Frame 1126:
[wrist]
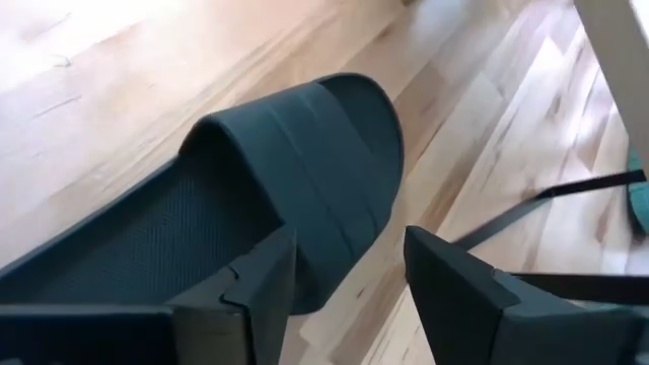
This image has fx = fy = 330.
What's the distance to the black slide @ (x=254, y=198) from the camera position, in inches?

5.2 inches or so.

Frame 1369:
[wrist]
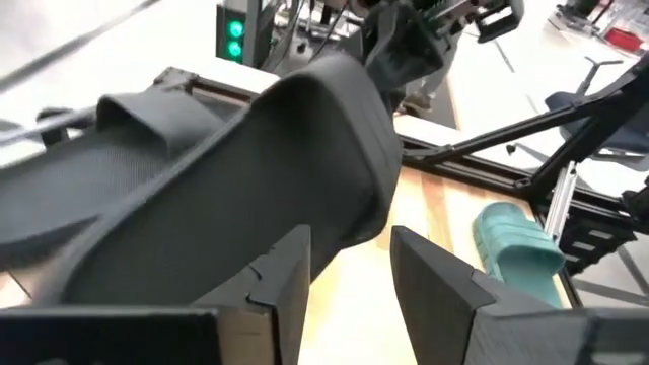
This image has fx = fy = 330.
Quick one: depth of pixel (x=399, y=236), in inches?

The depth is 3.8 inches.

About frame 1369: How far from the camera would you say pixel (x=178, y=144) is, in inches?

Somewhere near 9.5 inches.

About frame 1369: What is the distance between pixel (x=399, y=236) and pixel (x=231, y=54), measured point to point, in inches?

About 85.6 inches.

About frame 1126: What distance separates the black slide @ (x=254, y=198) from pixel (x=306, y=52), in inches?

~5.2 inches

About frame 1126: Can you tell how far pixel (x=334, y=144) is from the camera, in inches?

Its depth is about 6.0 inches.

